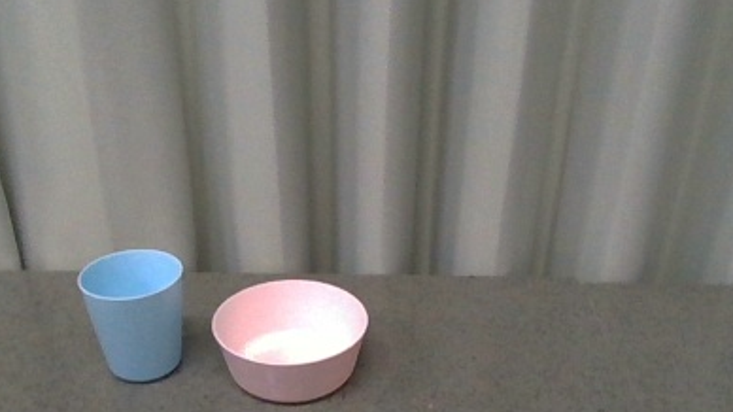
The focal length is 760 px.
Operator: 9 cm wide hole, the blue cup pass or not
Reply YES or NO.
Robot: YES.
Operator: How far does the blue cup extend at its longest? Reply in plain English.
Robot: Roughly 10.4 cm.
